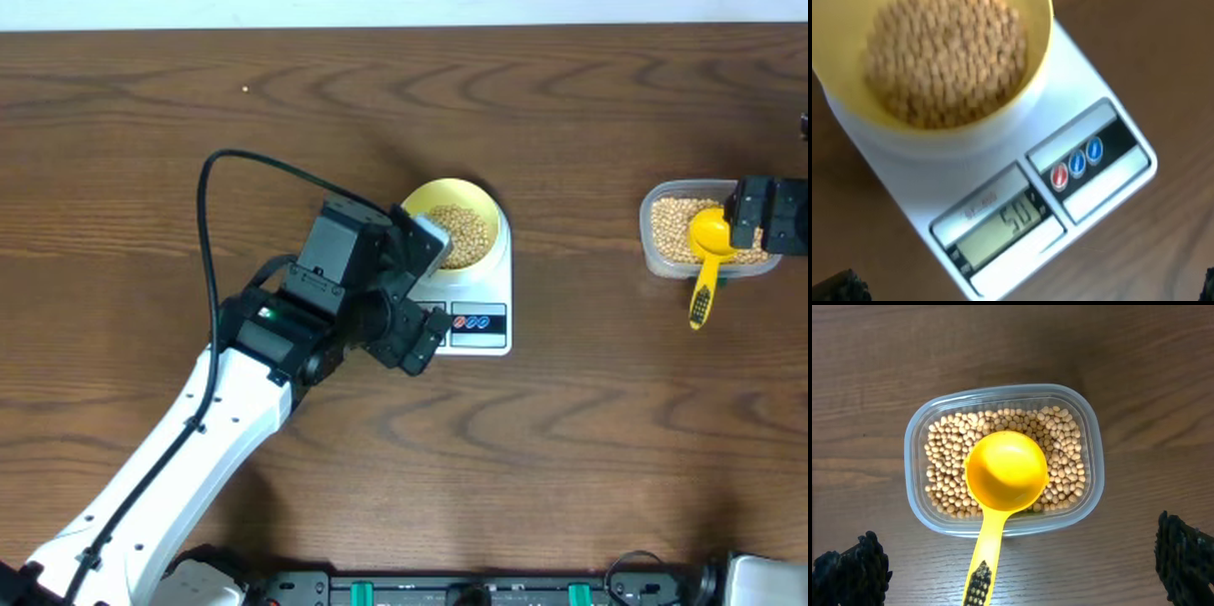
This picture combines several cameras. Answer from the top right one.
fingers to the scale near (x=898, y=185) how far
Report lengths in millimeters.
about 154mm
